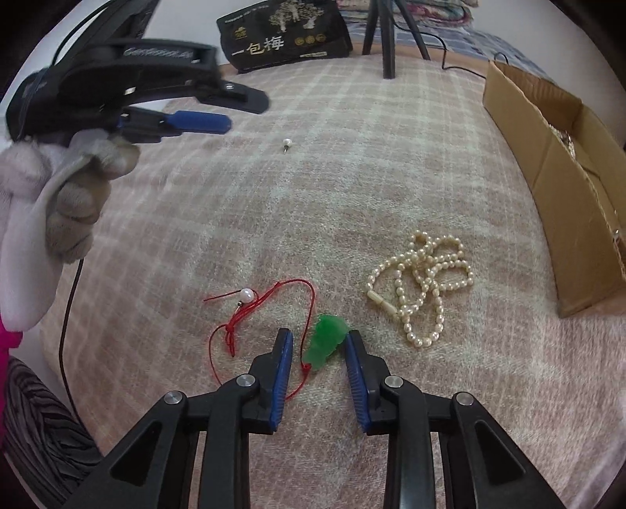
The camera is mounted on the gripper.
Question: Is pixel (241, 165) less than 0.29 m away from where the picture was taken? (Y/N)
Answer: Y.

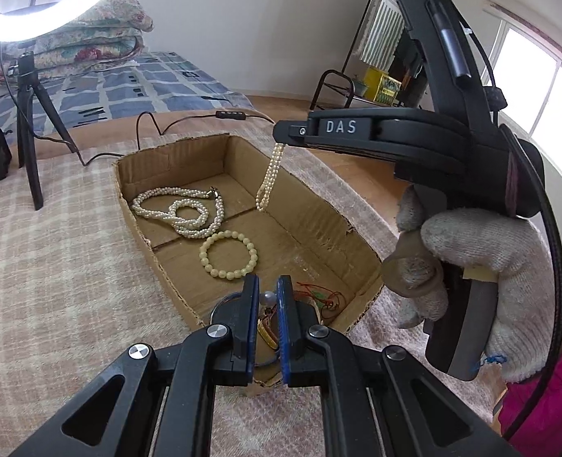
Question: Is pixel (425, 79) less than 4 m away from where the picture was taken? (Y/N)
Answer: Y.

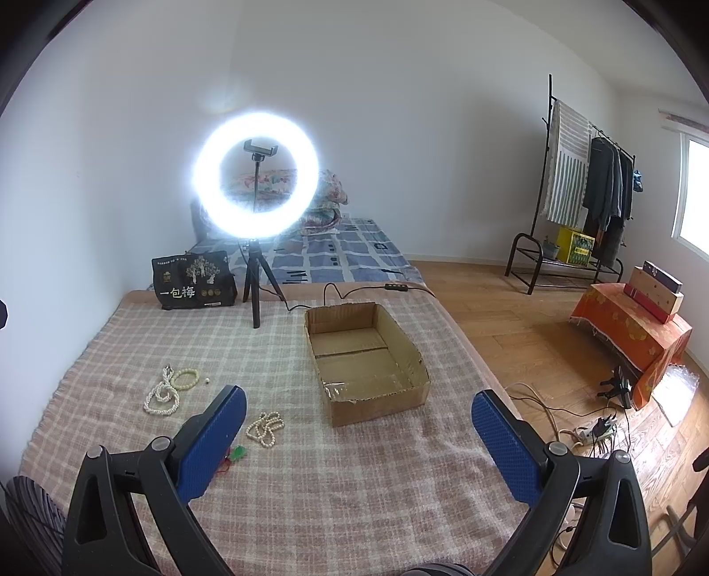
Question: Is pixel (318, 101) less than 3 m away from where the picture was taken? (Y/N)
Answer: Y.

